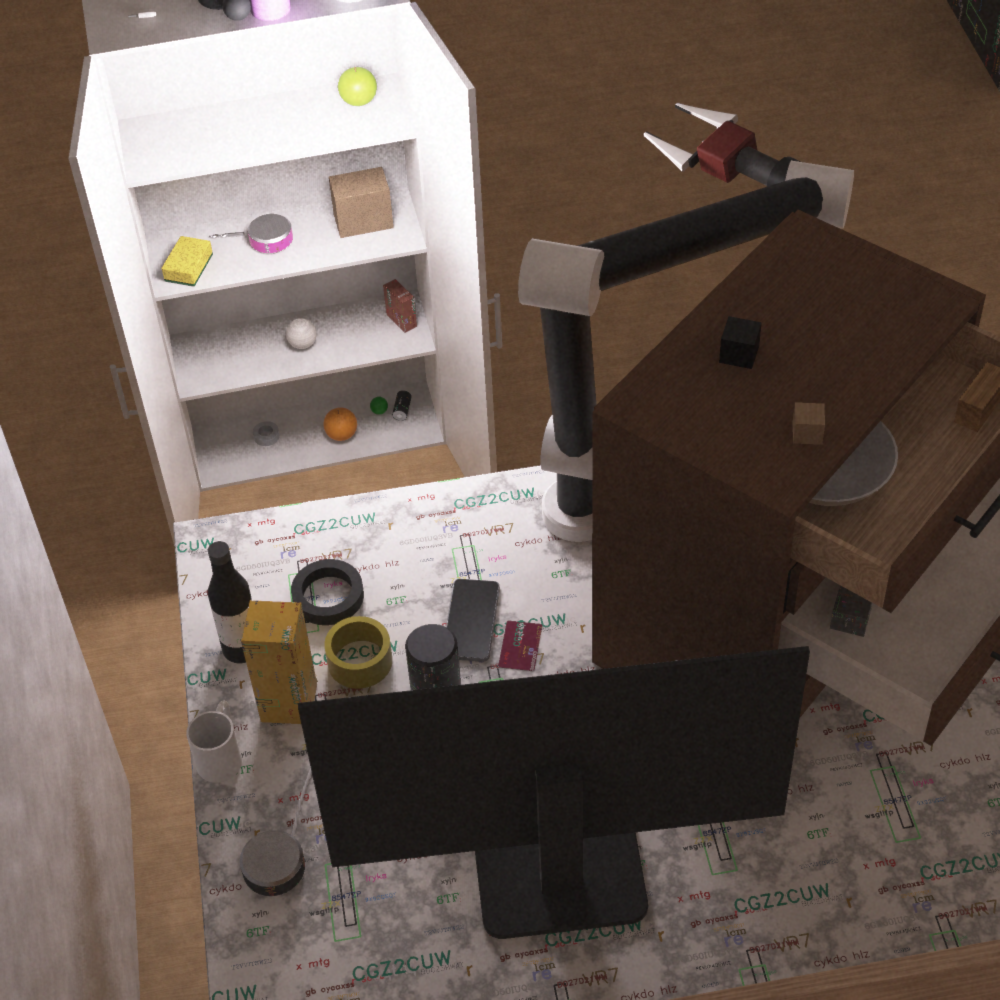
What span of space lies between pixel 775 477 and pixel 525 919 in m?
0.68

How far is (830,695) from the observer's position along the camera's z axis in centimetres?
262.9

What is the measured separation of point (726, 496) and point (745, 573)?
5.02 inches

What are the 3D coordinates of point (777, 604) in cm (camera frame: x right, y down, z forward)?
(34.6, 13.0, 228.2)

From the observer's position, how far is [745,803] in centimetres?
236.1

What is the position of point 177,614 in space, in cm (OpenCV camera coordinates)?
(-65.0, 23.1, 369.0)

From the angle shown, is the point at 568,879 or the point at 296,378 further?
the point at 296,378

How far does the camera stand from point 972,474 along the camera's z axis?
2.21 metres

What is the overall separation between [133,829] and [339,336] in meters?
1.09

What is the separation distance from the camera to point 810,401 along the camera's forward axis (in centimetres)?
227.3

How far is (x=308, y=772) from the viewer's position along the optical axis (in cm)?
257.3

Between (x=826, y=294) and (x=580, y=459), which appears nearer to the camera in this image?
(x=826, y=294)

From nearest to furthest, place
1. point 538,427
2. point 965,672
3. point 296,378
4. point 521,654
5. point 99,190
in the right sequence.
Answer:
point 965,672 → point 521,654 → point 99,190 → point 296,378 → point 538,427

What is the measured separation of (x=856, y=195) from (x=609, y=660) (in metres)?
2.17

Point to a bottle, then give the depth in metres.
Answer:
[228,601], 2.594 metres

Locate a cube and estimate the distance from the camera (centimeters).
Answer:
(740,342), 228.5 centimeters

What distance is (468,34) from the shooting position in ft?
16.18

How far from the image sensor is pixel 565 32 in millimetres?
4921

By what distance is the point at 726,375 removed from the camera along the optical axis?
230.7 centimetres
